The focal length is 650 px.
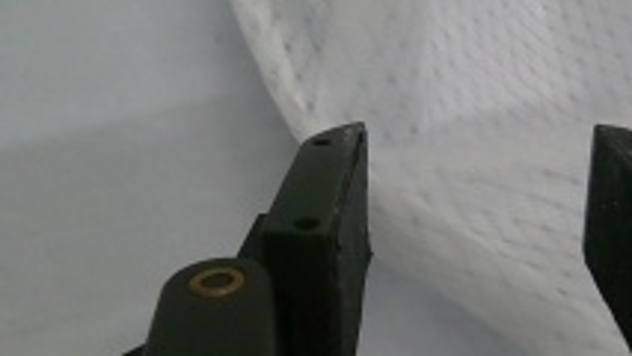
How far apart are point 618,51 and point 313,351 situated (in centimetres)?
16.2

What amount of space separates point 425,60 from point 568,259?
0.211 feet

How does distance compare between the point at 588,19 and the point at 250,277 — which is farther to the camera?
the point at 588,19

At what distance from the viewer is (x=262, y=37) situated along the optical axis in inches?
6.30

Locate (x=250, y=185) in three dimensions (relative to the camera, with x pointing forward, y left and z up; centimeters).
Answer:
(15.0, 1.4, -0.2)

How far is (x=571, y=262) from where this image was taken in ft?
0.502

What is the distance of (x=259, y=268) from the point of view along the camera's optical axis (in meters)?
0.075

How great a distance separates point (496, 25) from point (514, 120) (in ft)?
0.100

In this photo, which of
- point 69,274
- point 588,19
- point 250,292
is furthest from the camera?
point 588,19

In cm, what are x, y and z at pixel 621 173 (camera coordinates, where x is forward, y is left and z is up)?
(8.7, -4.4, 0.1)

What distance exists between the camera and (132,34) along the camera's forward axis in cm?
15.4

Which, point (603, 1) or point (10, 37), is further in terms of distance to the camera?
point (603, 1)

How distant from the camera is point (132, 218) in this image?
14.1 cm

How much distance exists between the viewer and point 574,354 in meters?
0.146

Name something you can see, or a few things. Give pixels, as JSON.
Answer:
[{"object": "mesh", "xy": [618, 37]}]

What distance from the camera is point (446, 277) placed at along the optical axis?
14.4 centimetres

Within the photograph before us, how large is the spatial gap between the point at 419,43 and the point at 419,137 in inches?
1.07

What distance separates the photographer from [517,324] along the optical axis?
146mm
